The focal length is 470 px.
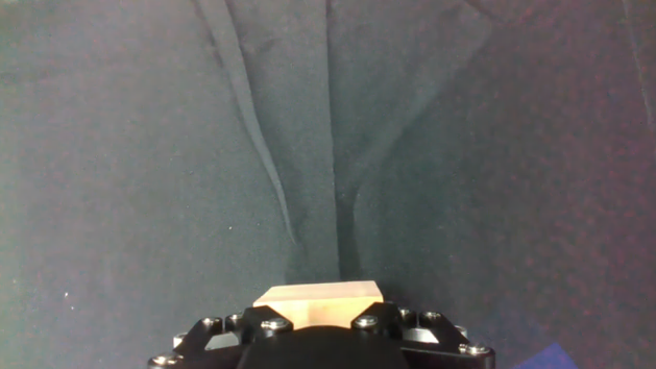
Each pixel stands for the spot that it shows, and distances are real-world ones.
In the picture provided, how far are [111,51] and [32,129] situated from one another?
71mm

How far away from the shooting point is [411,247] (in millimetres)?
294

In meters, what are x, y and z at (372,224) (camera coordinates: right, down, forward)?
(0.028, 0.025, 0.297)

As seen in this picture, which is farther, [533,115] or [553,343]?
[533,115]

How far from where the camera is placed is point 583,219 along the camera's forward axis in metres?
0.298

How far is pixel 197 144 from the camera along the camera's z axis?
30.4 centimetres

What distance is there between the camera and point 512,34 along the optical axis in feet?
1.048

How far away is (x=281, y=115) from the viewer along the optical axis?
12.13 inches

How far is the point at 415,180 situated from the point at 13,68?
0.274 m

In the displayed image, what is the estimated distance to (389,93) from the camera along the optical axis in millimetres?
312

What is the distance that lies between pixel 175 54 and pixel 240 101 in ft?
0.179

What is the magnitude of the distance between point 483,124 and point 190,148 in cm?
19.1

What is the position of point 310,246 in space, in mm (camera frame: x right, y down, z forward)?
(-11, 39, 294)

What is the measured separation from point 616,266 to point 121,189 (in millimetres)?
313

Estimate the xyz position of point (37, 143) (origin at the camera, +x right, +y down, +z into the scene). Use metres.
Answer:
(-0.186, -0.026, 0.303)

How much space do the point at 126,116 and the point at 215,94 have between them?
0.058m

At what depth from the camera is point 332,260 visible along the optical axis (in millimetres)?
293

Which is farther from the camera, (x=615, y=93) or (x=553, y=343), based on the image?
(x=615, y=93)

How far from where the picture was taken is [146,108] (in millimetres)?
308

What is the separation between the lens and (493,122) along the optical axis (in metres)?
0.309
